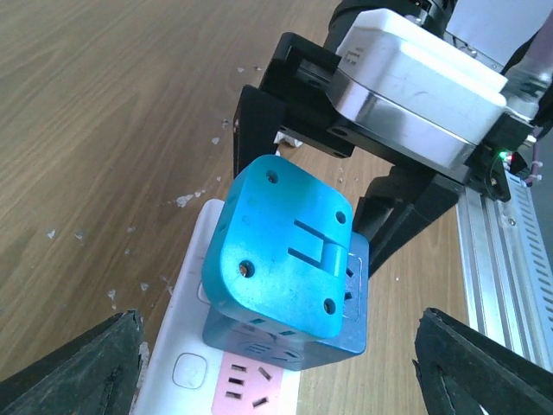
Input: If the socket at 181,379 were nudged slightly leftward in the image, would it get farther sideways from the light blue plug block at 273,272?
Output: yes
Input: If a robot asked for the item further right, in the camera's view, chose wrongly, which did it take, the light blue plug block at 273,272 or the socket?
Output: the socket
